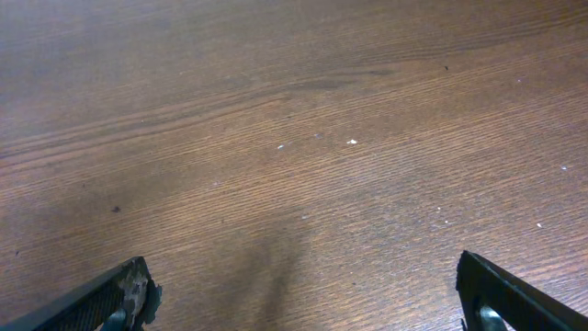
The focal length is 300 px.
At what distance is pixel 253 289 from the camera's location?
0.596 ft

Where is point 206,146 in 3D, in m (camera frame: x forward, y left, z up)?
(0.238, 0.068, 0.014)

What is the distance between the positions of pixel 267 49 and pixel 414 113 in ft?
0.504

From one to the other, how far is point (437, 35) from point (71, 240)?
1.182 feet

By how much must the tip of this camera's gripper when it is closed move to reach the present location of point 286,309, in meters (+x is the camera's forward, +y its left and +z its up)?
(0.080, 0.003, -0.051)

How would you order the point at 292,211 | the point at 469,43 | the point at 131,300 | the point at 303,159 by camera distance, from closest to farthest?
the point at 131,300 → the point at 292,211 → the point at 303,159 → the point at 469,43

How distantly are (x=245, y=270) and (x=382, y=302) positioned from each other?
0.085 m

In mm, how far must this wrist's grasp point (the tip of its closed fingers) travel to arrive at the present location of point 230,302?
103

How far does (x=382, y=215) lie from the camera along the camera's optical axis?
0.202 m

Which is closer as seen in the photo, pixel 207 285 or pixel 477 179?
pixel 207 285

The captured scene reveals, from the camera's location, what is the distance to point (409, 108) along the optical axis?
0.817 feet

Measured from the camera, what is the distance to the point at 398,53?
28.5 centimetres

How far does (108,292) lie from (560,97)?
1.098ft

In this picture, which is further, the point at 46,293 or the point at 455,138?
the point at 455,138

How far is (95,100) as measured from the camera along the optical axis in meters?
0.271

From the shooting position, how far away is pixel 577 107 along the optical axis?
242 mm

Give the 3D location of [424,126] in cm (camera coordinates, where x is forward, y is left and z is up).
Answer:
(23.9, -10.7, 3.0)

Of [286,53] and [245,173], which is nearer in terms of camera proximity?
[245,173]

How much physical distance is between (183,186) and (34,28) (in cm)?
29.3

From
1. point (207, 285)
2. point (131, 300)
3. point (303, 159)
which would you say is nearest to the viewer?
point (131, 300)

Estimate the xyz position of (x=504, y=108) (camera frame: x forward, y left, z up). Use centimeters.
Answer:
(24.5, -17.7, 4.7)

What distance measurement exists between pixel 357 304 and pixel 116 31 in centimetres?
35.7

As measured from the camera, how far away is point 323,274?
184mm

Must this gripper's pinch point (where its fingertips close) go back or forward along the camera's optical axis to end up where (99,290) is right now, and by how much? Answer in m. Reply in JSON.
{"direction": "back", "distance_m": 0.026}

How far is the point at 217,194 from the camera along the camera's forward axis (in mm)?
216

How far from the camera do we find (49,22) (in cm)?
33.9

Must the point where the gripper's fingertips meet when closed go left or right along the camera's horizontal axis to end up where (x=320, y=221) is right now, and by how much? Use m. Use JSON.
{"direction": "right", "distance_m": 0.020}
